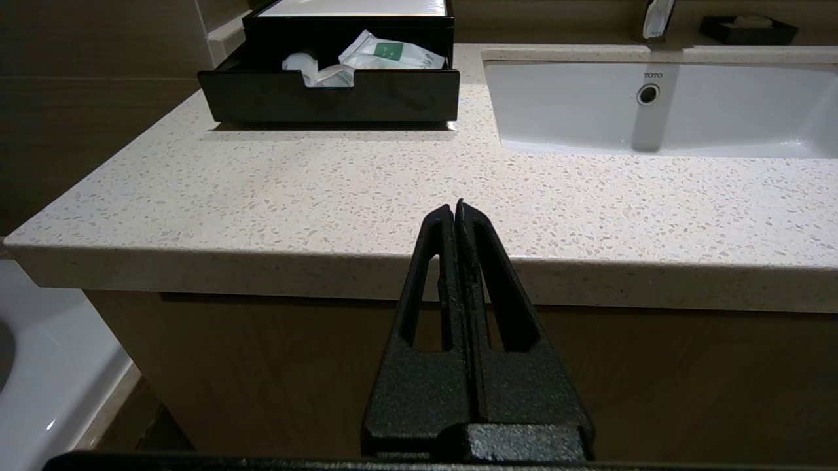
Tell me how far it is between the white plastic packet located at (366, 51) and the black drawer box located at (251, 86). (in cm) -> I'd say 12 cm.
